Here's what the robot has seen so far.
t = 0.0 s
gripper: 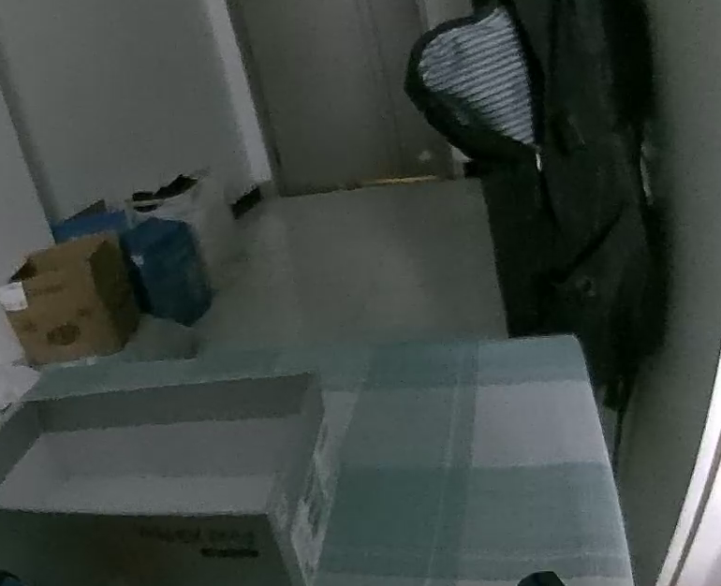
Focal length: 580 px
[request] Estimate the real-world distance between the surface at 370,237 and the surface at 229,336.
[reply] 2.4 feet
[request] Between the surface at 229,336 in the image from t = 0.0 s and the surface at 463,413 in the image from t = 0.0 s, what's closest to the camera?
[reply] the surface at 463,413 in the image from t = 0.0 s
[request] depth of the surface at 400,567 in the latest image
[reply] 0.7 feet
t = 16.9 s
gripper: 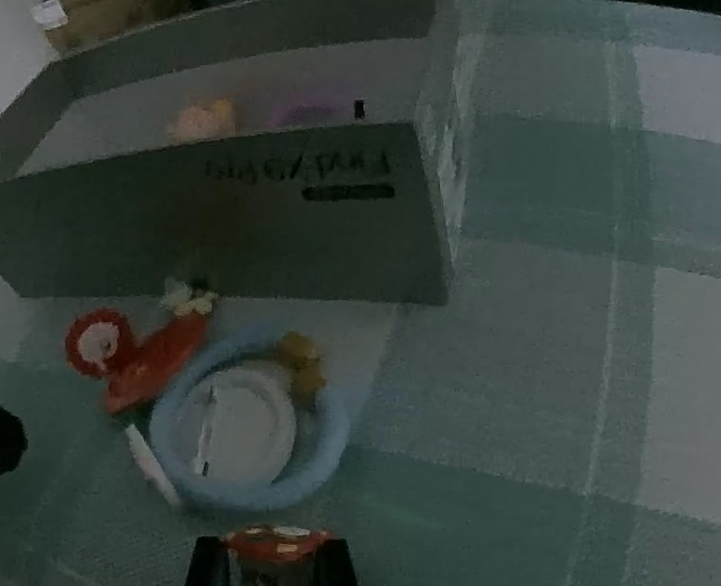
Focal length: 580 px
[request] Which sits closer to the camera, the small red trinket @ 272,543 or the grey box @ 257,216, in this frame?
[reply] the small red trinket
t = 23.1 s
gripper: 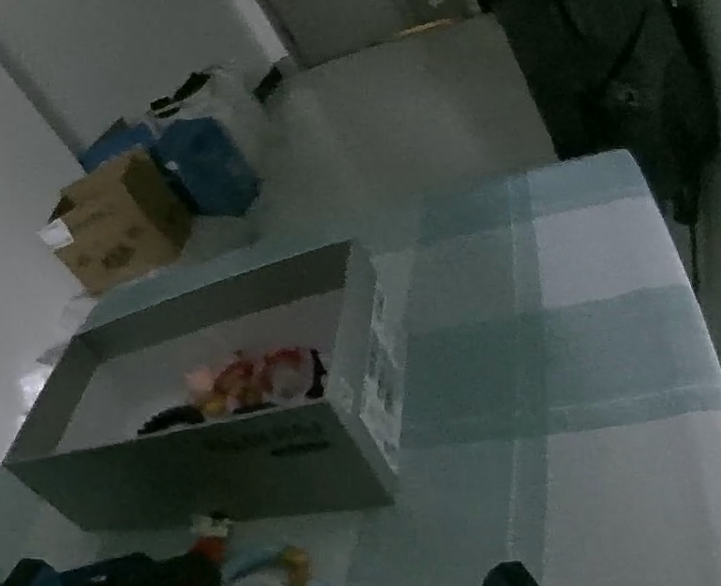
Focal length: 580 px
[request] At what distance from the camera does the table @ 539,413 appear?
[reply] 0.7 feet
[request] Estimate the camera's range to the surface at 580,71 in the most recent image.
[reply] 1.5 feet
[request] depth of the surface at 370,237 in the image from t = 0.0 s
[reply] 6.5 feet
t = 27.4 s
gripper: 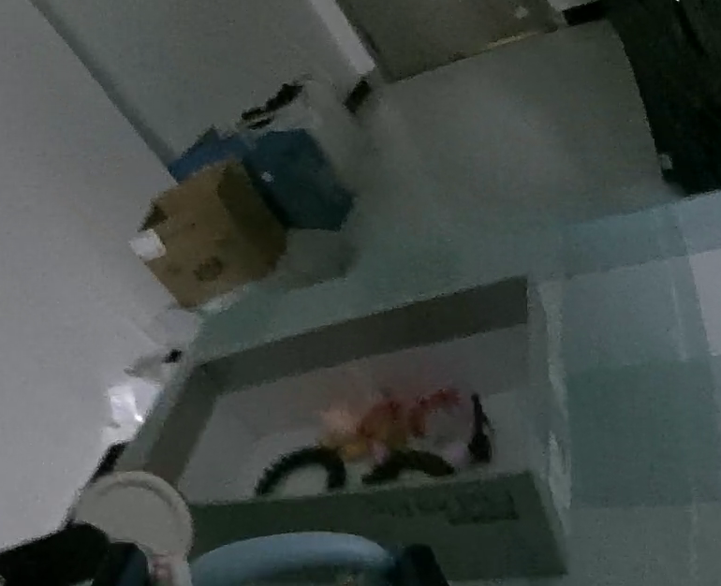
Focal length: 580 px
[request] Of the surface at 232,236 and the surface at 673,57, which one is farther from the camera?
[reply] the surface at 232,236
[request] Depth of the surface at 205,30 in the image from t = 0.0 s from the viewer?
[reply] 7.5 feet
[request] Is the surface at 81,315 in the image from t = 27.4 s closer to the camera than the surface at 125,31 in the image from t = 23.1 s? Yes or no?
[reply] yes
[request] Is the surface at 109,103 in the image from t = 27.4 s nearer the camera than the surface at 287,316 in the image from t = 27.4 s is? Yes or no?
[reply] no
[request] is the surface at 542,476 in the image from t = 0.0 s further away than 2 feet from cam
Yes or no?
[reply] no
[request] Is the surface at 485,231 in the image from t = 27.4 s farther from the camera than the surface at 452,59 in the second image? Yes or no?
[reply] yes
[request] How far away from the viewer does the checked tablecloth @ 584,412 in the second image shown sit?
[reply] 0.4 feet
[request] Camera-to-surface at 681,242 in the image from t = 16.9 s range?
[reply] 0.5 feet
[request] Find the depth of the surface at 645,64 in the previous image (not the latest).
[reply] 1.3 feet
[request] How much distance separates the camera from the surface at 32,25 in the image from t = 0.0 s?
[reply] 4.3 feet
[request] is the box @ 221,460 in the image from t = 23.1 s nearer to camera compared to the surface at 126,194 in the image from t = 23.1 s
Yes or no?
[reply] yes
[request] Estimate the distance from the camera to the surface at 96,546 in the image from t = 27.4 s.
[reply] 0.5 feet
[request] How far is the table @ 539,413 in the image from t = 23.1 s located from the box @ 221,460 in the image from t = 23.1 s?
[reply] 0.4 feet
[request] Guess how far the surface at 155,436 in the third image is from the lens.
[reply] 0.7 feet
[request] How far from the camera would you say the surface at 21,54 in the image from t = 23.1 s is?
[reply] 4.1 feet
